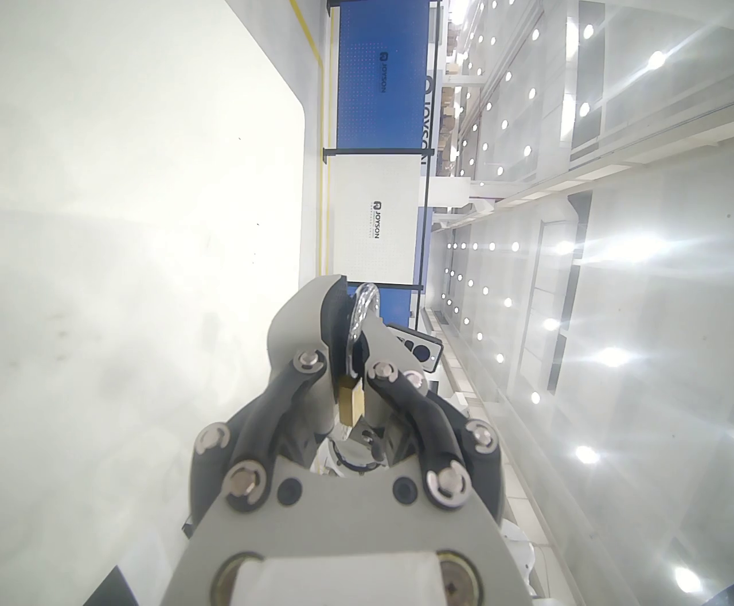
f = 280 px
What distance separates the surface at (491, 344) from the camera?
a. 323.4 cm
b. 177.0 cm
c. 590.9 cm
c. 590.9 cm
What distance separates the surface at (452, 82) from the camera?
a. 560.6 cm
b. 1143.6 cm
a. 560.6 cm
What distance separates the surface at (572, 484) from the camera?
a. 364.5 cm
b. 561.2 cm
a. 364.5 cm
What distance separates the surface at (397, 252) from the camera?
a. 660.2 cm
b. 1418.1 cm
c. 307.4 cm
c. 307.4 cm
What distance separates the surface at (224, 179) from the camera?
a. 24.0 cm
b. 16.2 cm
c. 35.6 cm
c. 35.6 cm
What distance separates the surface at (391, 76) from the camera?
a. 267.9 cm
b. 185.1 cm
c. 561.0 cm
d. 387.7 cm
a. 267.9 cm
